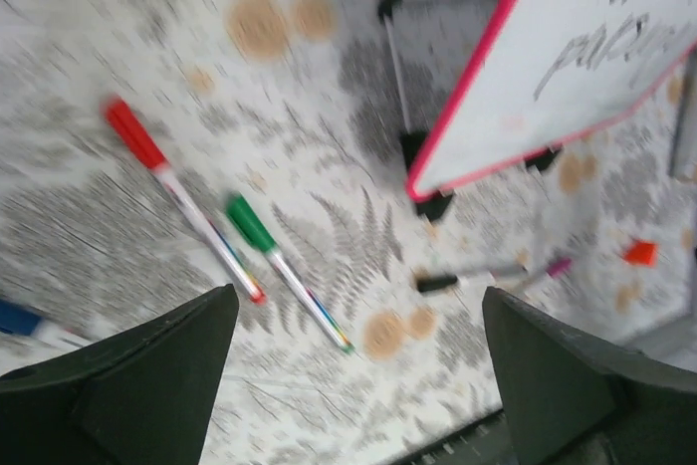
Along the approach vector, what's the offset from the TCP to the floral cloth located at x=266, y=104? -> 0.161 m
